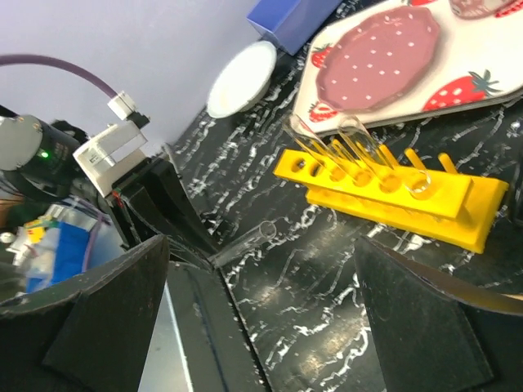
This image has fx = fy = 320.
**In which direction and by how much should the end effector translate sideways to align with the strawberry-patterned plate near <472, 71>?**
Right: 265 mm

**if the hand moves 570 mm straight ahead, does it still fall short of the strawberry-patterned plate near <472, 71>
True or false?**
False

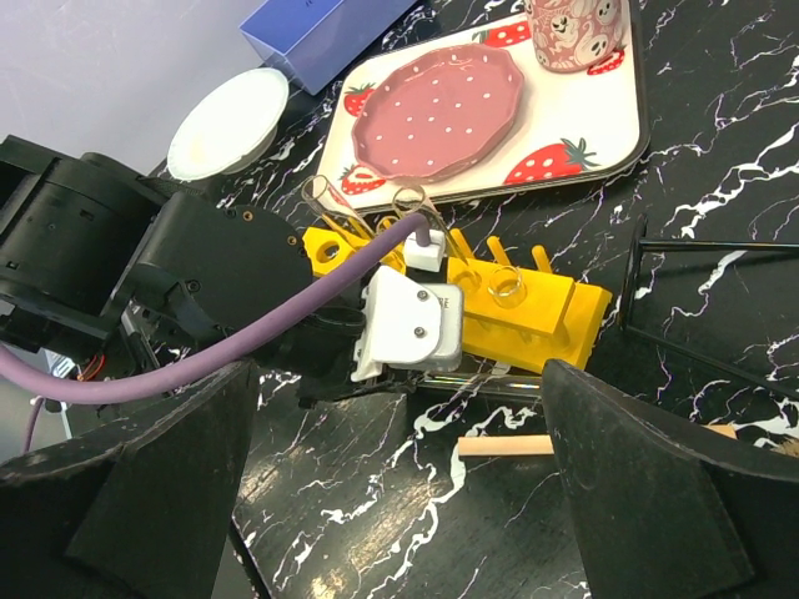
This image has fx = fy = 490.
**In which direction and by how much should the end effector translate sideways to align with the strawberry-patterned plate near <578, 130>?**
Right: 167 mm

**if the hand moves 1000 mm straight ahead, does it still fall short of the mug near <576, 31>
True or false?**
False

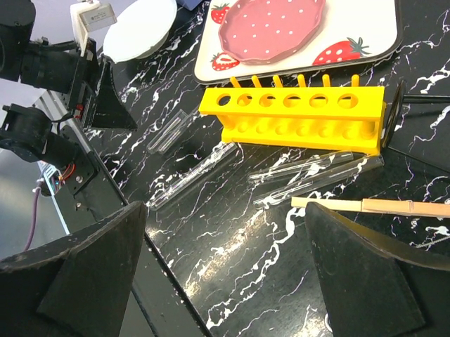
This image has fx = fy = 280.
**In which direction and by how much should the end effector translate sideways to align with the tube near <352, 168>?**
Right: 168 mm

**if the hand moves 92 mm straight ahead, does it still fall short of the tube near <352, 168>
True or false?**
True

